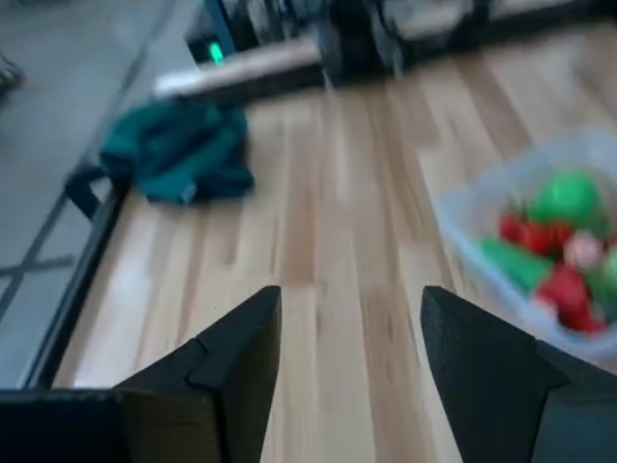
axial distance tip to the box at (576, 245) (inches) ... 8.7
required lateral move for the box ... right
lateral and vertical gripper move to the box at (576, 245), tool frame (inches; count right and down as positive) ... [7.8, 2.7]
